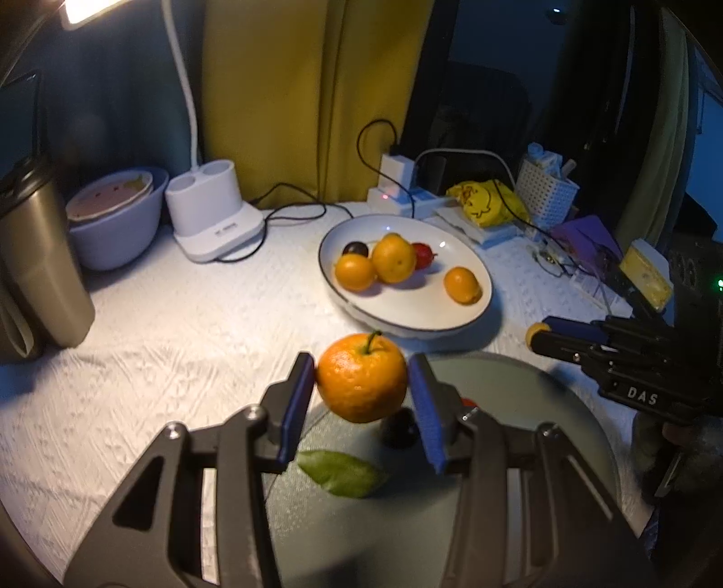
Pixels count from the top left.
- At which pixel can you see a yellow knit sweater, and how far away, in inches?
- I can't find the yellow knit sweater in this picture.
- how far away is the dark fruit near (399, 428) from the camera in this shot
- About 6.0 inches
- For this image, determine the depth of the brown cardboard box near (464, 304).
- I can't see the brown cardboard box here.
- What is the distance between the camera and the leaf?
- About 5.6 inches
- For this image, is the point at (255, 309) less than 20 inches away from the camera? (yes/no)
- Yes
